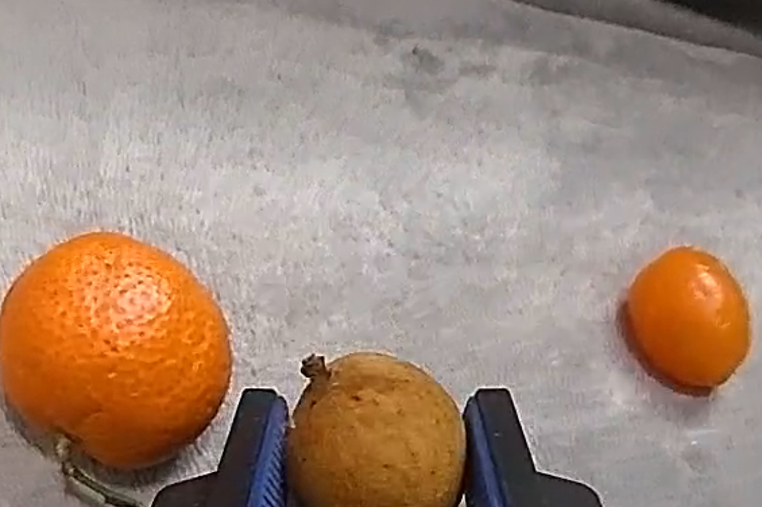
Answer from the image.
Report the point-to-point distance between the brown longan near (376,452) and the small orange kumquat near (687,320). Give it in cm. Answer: 7.6 cm
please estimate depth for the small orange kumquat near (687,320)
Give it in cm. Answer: 15.3 cm
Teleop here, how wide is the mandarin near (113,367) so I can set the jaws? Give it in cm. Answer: 3.6 cm
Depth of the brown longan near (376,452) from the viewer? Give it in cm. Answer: 10.9 cm
